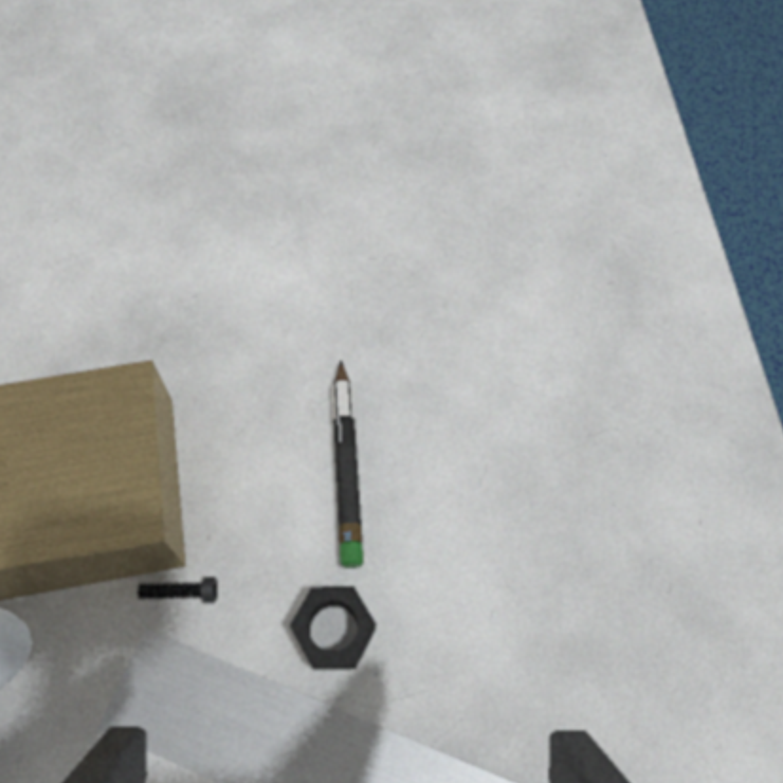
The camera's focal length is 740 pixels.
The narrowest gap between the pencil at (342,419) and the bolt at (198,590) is 4 cm.
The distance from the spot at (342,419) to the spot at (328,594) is 7 cm.
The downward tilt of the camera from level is 63 degrees.
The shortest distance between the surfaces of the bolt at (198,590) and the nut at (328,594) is 3 cm.
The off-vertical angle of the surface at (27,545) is 90 degrees.
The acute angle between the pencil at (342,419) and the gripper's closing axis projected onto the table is 87 degrees.
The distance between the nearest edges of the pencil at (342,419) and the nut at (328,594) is 1 cm.
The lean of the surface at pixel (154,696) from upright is 90 degrees.
